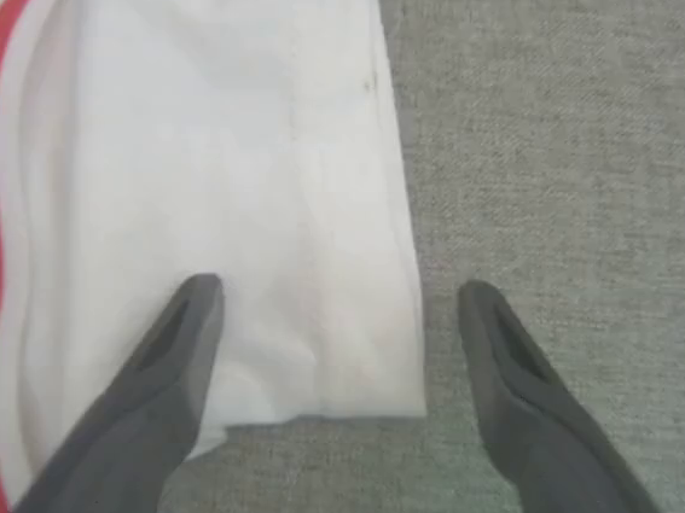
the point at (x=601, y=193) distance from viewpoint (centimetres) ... 11.1
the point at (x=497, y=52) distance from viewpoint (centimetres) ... 11.8
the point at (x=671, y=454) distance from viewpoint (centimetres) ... 10.2
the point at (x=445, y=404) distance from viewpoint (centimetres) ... 10.4
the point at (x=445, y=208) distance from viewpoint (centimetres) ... 11.1
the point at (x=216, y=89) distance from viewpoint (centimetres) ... 11.1
